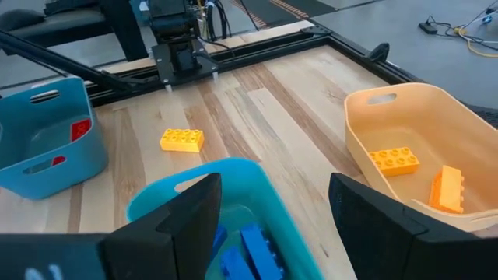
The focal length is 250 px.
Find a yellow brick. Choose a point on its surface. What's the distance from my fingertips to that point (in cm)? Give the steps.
Where the fingertips would meet: pixel (277, 184), depth ~ 10.9 cm
Yellow brick: pixel (180, 140), depth ~ 40.1 cm
Forward = object depth - fingertip depth = 40.1 - 10.9 = 29.2 cm
Right of the fingertips ~ -12.5 cm
Down from the fingertips ~ -2.0 cm
Straight-line distance = sqrt(forward**2 + right**2 + down**2) = sqrt(29.2**2 + (-12.5)**2 + (-2.0)**2) = 31.8 cm
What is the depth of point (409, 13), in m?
3.029
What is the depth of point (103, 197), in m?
0.357
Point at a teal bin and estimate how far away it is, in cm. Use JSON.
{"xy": [251, 202], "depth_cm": 31.6}
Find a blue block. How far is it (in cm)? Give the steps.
Location: (263, 259)
Opposite edges: (251, 258), (269, 249)
Size in the image = sqrt((269 - 251)**2 + (258 - 249)**2) = 20 px
True size ~ 2.0 cm
Distance from the camera = focal length * true size / size in the image = 250 * 2.0 / 20 = 25.0 cm
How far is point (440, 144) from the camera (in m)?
0.356
